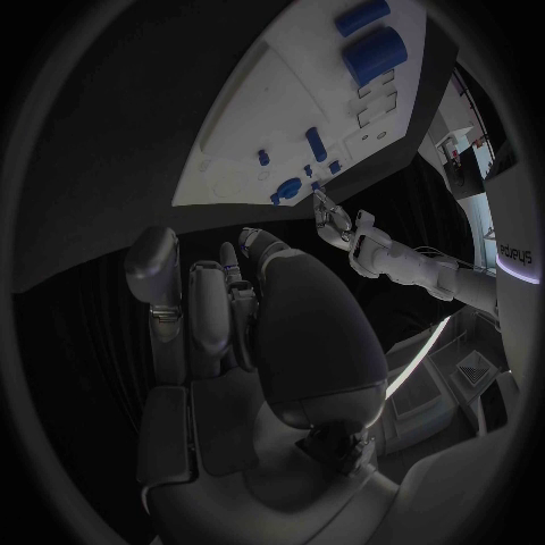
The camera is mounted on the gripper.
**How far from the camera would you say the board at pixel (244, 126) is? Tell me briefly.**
Close to 4.9 inches.

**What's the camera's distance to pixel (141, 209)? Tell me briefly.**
6.9 inches, roughly.

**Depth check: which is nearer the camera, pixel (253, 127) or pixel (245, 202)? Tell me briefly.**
Pixel (253, 127), by the look of it.

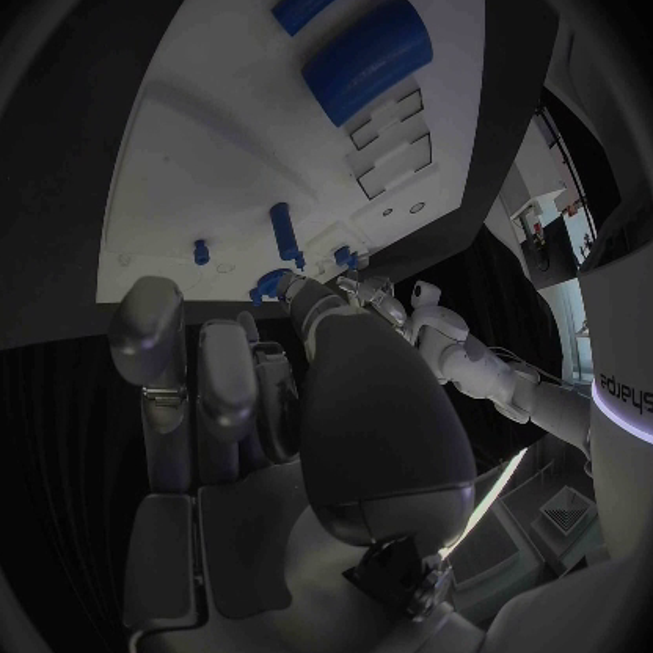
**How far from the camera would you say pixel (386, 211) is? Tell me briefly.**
Close to 10.0 inches.

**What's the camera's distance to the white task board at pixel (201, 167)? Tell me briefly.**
3.8 inches, roughly.

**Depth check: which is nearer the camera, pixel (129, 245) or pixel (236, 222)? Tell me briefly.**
Pixel (129, 245), by the look of it.

